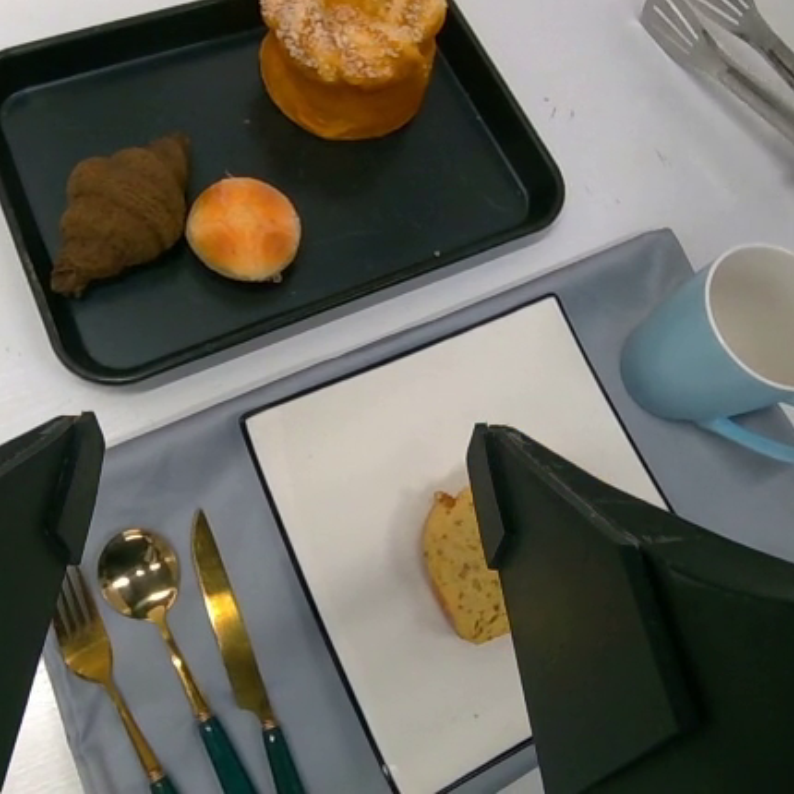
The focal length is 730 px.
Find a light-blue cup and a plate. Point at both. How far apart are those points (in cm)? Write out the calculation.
Light-blue cup: pixel (750, 333), depth ≈ 42.2 cm
Plate: pixel (353, 457), depth ≈ 40.4 cm
Offset across the image ≈ 24.4 cm
Depth offset = 42.2 − 40.4 = 1.8 cm
Straight-line distance = √(offset across the image² + depth offset²) = √(24.4² + 1.8²) = 24.5 cm
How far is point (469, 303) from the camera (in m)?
0.467
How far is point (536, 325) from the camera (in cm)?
44.2
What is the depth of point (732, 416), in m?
0.417
